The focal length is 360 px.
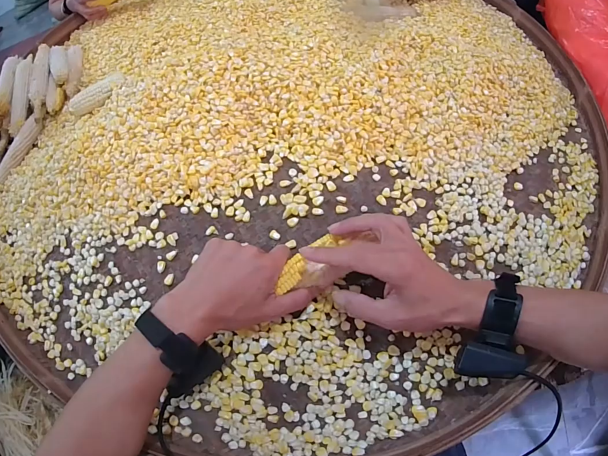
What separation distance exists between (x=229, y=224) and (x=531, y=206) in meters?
0.42

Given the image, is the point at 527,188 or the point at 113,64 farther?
the point at 113,64

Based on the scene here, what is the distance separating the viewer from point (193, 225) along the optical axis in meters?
0.45

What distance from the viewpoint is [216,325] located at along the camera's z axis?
1.112 ft

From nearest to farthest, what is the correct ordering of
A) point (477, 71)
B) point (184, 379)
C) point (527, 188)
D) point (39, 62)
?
point (184, 379), point (527, 188), point (477, 71), point (39, 62)

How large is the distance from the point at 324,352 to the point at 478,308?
0.17m

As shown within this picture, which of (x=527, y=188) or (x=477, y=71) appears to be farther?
(x=477, y=71)

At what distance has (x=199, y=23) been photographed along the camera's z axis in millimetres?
583

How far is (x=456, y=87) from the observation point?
496 mm

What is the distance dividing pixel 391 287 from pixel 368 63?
366mm

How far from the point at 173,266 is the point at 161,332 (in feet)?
0.43

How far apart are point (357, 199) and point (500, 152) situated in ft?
0.78

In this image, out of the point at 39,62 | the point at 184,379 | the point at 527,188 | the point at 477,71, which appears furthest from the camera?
the point at 39,62

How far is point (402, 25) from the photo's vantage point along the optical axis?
1.940 ft

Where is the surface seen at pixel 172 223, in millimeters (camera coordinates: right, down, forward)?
(-173, -3, 446)

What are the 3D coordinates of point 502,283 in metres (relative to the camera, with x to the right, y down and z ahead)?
(0.197, 0.060, 0.314)

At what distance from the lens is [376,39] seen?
1.806 feet

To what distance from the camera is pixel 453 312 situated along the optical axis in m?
0.31

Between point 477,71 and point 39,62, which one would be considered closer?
point 477,71

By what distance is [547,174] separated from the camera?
44.4 cm

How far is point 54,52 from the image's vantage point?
0.57 m

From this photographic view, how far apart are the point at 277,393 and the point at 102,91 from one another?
1.837 ft

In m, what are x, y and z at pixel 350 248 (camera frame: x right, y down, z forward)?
(0.043, 0.019, 0.325)
